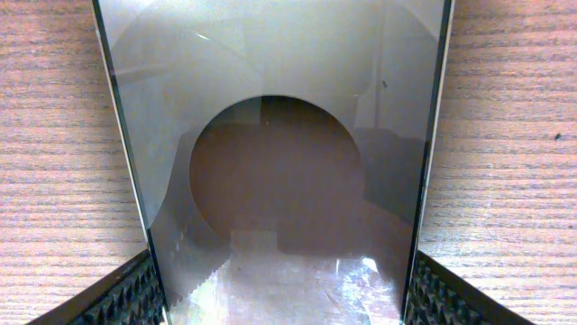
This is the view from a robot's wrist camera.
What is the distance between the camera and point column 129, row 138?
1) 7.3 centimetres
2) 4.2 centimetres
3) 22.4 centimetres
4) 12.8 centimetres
1)

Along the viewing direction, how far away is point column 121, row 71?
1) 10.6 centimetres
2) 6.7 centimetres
2)

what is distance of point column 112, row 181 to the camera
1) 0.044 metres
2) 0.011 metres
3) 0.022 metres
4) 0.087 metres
4)

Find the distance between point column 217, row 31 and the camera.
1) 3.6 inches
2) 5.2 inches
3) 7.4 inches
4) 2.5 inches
4)

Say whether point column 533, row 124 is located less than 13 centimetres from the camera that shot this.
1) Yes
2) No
1)

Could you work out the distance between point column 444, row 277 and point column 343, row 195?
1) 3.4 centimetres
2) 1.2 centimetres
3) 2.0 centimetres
1)

